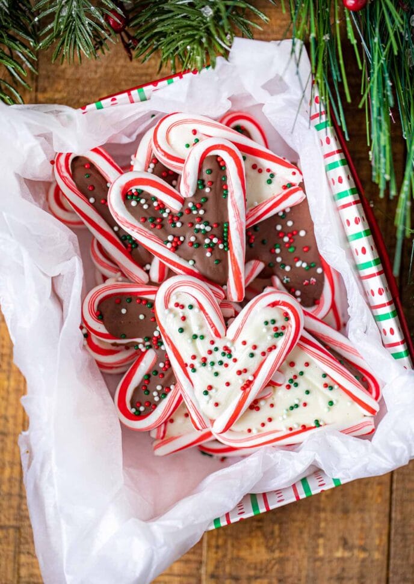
<question>Kindly provide the distance between the candy cane heart @ (305, 402) and the spot at pixel (397, 377). In centimeters, please.</question>
<answer>4.1</answer>
<question>What's the range from the camera to the spot at pixel (62, 411), in centimeters?</question>
<answer>34.4</answer>
<question>depth of the candy cane heart @ (305, 402)
In centimeters, please.</question>
<answer>36.3</answer>
<question>What is the depth value of the spot at pixel (397, 377), in centimeters?</question>
<answer>34.2</answer>
<question>How far does the spot at pixel (198, 327) lie from the point of view of this shot, in centimeters?</question>
<answer>35.8</answer>
<question>What depth does the camera see the spot at pixel (219, 164) at, in centimeters?</question>
<answer>35.5</answer>
<question>In the actual world, the spot at pixel (219, 164) is how far from the spot at pixel (62, 411), in centimeters?</question>
<answer>11.4</answer>
